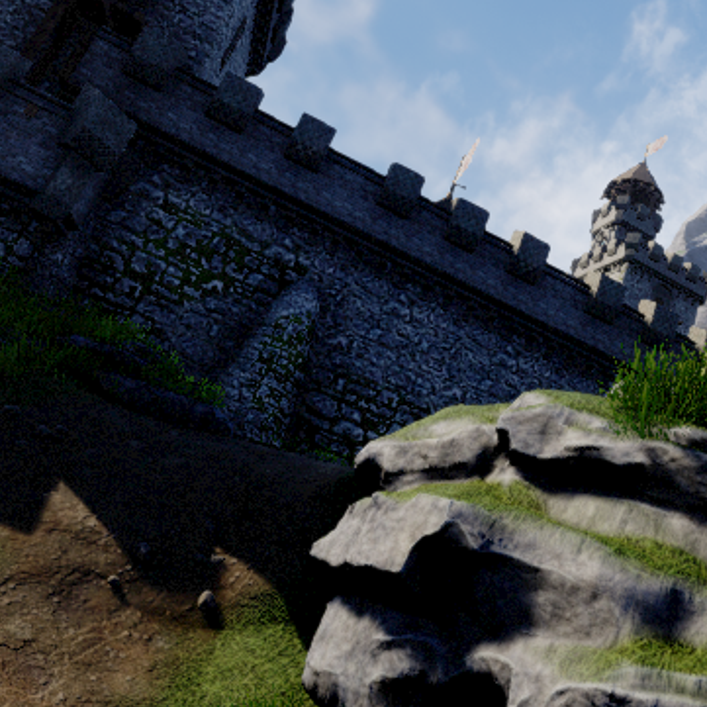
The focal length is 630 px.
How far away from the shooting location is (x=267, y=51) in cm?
3617

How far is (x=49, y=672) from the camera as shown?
802cm

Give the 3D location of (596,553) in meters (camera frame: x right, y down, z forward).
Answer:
(2.20, 1.79, 5.45)

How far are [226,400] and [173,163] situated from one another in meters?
8.90

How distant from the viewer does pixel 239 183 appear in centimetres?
2324

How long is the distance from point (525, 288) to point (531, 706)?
864 inches

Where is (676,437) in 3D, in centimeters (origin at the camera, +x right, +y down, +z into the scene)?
(333, 86, 612)

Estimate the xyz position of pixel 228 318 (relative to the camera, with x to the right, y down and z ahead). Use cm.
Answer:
(-431, -128, 2291)

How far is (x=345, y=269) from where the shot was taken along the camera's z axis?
79.4ft

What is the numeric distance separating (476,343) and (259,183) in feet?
34.2

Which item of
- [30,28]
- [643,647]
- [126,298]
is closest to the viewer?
[643,647]

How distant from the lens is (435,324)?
24766mm

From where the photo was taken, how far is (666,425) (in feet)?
20.7

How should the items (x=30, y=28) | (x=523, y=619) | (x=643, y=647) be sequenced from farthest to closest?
1. (x=30, y=28)
2. (x=523, y=619)
3. (x=643, y=647)

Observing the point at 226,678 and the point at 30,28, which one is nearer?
the point at 226,678

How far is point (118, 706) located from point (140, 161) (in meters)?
18.7

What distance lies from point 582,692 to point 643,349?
2457 cm

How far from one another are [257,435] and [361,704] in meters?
14.6

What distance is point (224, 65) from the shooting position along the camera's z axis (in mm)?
28863

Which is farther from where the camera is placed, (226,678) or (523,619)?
(226,678)

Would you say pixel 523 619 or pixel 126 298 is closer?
pixel 523 619

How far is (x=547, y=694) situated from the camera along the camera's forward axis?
4.88m

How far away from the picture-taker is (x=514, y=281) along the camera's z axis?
997 inches
